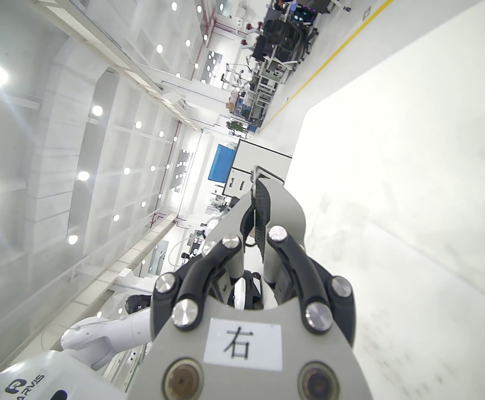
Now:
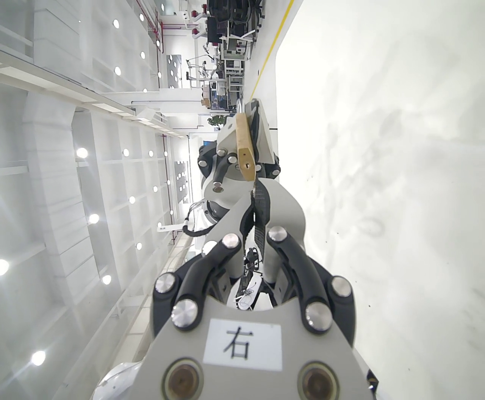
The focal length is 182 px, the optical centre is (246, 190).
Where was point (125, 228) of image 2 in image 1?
[110, 196]
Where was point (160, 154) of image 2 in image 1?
[169, 138]
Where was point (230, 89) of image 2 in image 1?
[257, 103]
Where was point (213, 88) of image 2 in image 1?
[242, 96]
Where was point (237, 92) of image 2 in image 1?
[261, 108]
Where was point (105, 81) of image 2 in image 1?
[144, 53]
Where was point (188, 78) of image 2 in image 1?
[222, 79]
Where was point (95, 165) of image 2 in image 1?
[104, 126]
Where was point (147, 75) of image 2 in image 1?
[185, 62]
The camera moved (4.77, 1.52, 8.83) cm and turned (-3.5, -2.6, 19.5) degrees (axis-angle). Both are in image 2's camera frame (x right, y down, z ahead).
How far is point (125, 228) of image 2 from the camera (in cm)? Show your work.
In image 1: (110, 196)
Lens distortion: too large to triangulate
Depth ≈ 444.3 cm
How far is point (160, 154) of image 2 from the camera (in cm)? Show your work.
In image 1: (169, 138)
Lens distortion: small
With the camera's turn undone = (169, 138) rotated by (3.5, 2.6, -19.5) degrees = (163, 155)
Parallax in x = 163 − 160 = 3 px, too small to triangulate
Depth ≈ 613.8 cm
